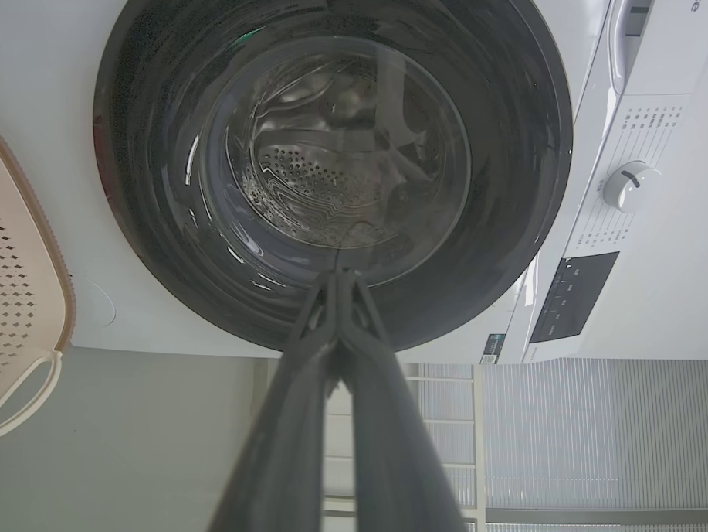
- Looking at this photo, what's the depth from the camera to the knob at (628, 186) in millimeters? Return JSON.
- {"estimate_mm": 433}
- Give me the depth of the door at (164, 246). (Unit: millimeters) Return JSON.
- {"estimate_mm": 455}
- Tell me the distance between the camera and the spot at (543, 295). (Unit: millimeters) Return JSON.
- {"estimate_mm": 535}
